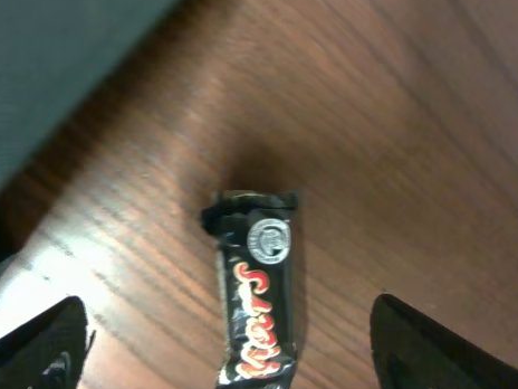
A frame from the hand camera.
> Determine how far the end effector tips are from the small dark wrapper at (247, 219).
0.040 m
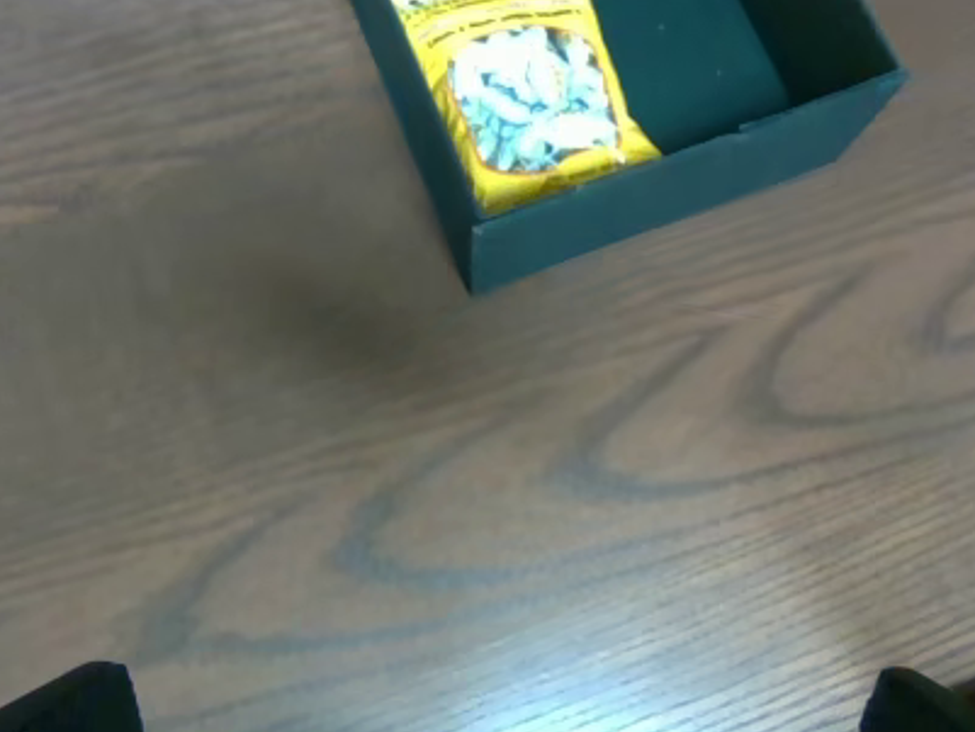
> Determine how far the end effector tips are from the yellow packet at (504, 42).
0.354 m
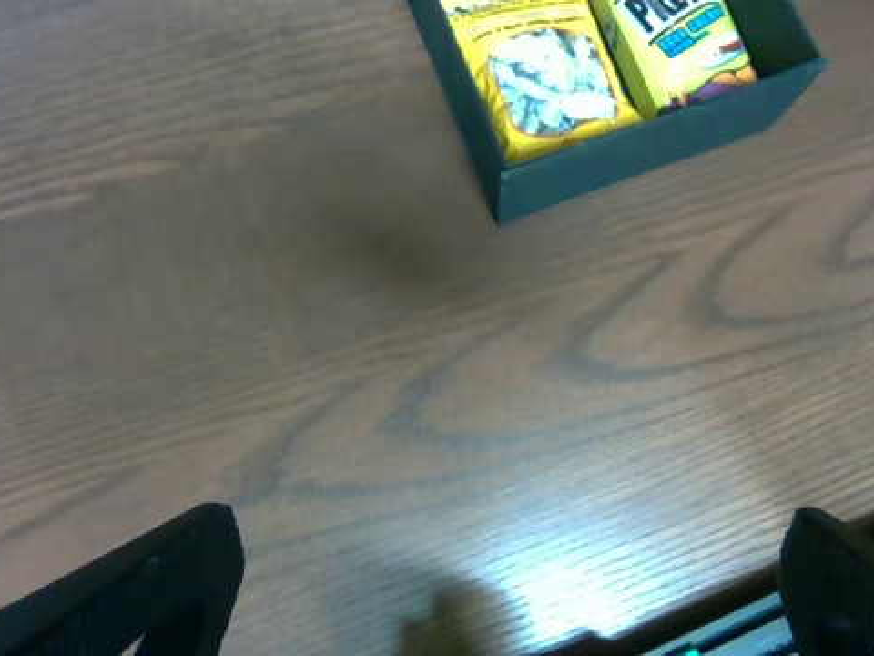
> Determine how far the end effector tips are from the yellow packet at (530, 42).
0.353 m
